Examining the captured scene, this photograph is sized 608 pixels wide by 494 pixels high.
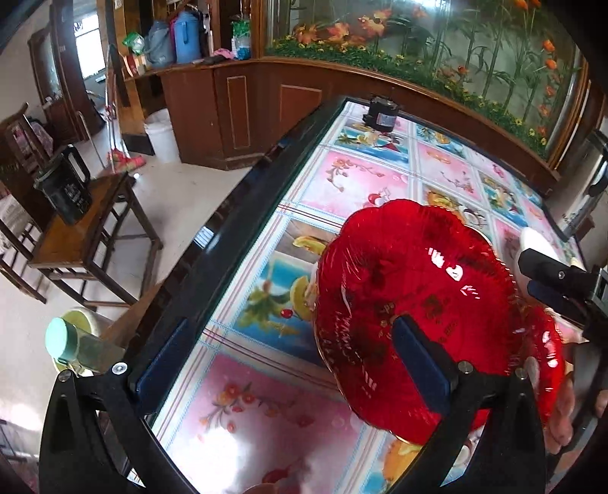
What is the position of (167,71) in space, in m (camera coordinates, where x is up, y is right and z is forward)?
(1.038, -0.731, 0.926)

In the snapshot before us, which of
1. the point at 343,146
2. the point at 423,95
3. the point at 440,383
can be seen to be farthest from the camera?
the point at 423,95

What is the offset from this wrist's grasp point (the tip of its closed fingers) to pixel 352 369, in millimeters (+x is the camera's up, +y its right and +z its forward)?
(-48, 42, 12)

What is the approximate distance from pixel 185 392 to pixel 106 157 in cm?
235.5

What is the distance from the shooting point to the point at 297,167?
289 mm

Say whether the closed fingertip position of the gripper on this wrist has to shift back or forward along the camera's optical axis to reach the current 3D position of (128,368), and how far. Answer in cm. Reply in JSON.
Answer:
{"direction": "back", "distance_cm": 7.1}

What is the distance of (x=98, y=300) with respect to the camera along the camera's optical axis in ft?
2.92

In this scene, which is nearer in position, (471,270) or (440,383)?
(440,383)

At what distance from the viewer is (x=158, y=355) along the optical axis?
7.0cm

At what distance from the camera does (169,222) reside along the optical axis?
1180 mm

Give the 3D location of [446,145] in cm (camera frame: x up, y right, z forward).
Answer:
(21.9, 32.8, 38.2)

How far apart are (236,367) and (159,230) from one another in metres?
1.22

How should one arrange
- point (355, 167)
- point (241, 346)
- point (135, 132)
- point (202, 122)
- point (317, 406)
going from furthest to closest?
point (135, 132), point (202, 122), point (355, 167), point (241, 346), point (317, 406)

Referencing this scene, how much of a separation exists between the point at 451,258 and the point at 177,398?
0.27m

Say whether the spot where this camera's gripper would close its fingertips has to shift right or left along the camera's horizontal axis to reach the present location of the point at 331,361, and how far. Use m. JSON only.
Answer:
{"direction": "right", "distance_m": 0.023}

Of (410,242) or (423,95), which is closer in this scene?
(410,242)

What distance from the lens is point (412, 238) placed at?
0.674ft

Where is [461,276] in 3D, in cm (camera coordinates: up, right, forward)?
(-2.8, 17.2, 19.2)

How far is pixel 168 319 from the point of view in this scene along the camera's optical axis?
6.64 inches

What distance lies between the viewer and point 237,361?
156 mm

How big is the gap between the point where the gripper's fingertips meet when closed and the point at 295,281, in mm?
67

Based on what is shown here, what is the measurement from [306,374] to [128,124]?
2.18 m

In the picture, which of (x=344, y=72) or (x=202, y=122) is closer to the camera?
(x=344, y=72)

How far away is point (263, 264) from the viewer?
0.20m

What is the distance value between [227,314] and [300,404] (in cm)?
9.0

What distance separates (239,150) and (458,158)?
4.221ft

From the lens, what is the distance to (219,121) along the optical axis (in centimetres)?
115.6
